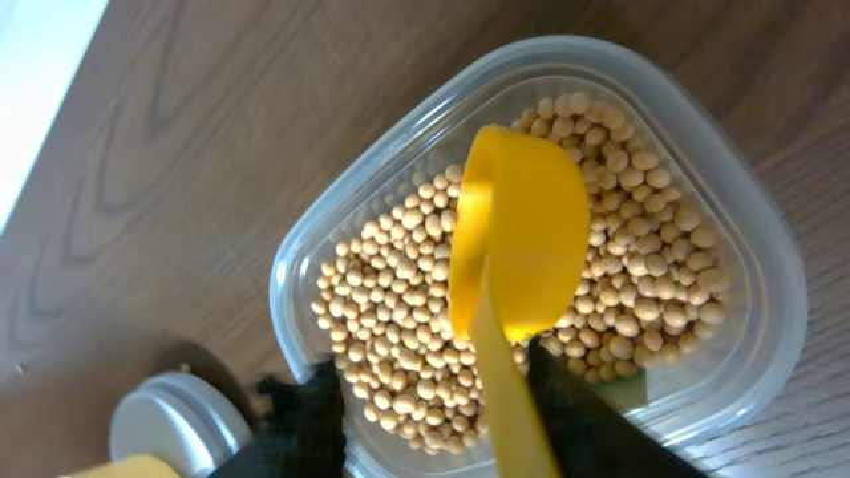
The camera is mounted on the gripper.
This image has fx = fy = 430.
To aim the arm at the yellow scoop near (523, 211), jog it 2.6 cm to the right and 3.2 cm up.
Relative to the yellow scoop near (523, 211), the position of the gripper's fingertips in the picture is lower.
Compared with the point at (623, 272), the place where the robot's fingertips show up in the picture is lower.
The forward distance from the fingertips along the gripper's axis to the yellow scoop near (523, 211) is 3.0 cm.
